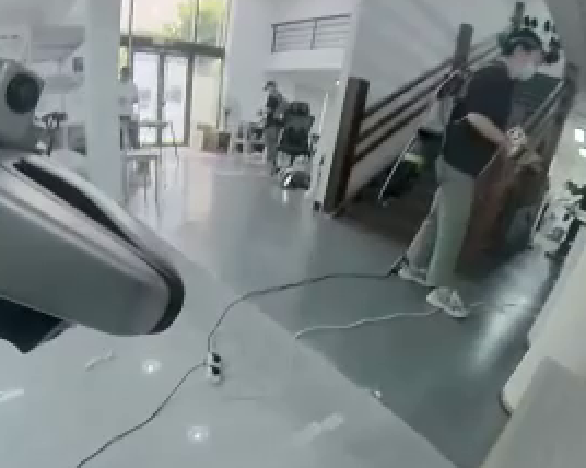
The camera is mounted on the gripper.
> Estimate depth: the spot at (x=145, y=344).
A) 146 cm
B) 67 cm
A) 146 cm
> Which has the larger depth value, the spot at (x=278, y=267) or the spot at (x=420, y=77)?
A) the spot at (x=278, y=267)
B) the spot at (x=420, y=77)
B) the spot at (x=420, y=77)
> Is the spot at (x=5, y=458) less than 200 cm out from the lens?
A) Yes
B) No
A) Yes
> Guess how far the spot at (x=33, y=202) is from the lens.
A) 18 cm
B) 8 cm
B) 8 cm
> Which is further off, the spot at (x=541, y=272) or the spot at (x=53, y=379)?
A) the spot at (x=541, y=272)
B) the spot at (x=53, y=379)
A) the spot at (x=541, y=272)
